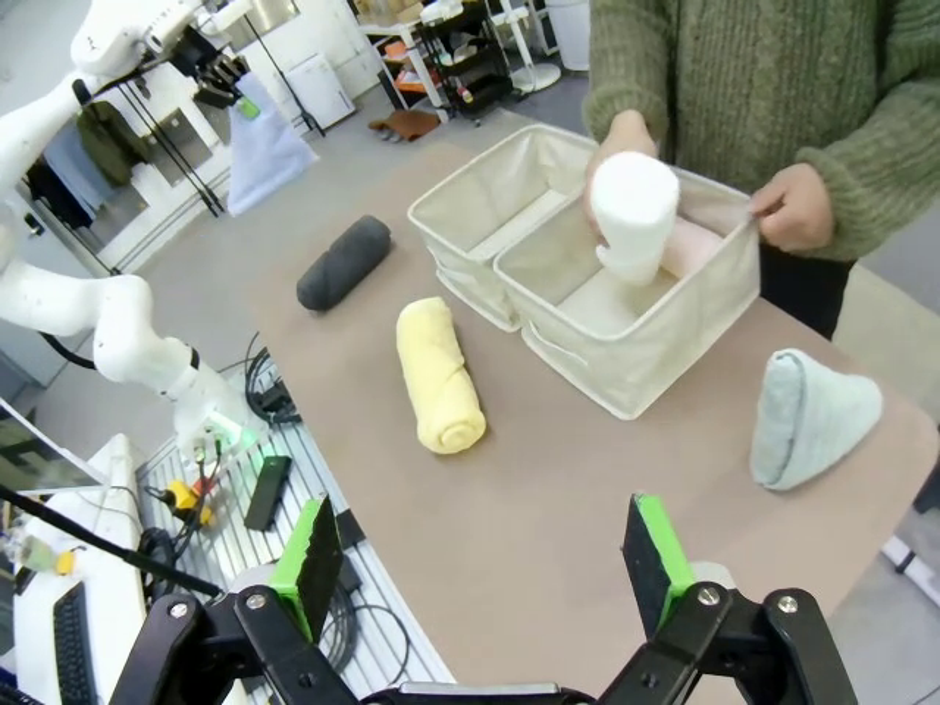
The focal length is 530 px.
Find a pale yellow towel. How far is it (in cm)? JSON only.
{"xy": [451, 425], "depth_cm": 62.6}
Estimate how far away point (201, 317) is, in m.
2.82
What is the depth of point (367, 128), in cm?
357.0
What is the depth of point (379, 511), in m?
0.67
